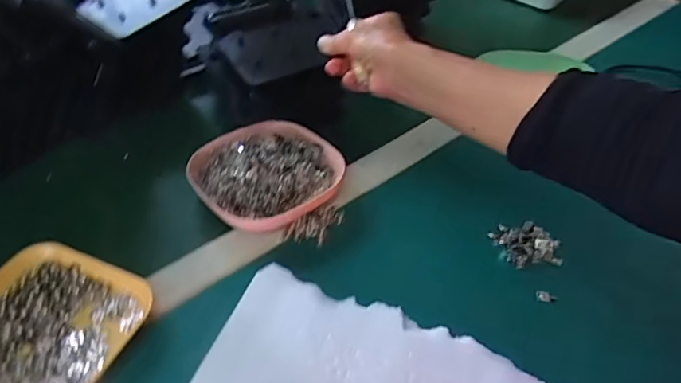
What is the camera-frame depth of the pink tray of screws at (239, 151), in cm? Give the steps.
Edge pixels: (185, 172), (345, 172)
True span parallel to the image plane ≈ 15.7 cm
Span in the image = 345 − 185 = 160 px
Focal length ≈ 530 px
Depth = focal length × true span ÷ span in the image = 530 × 15.7 ÷ 160 = 52.0 cm
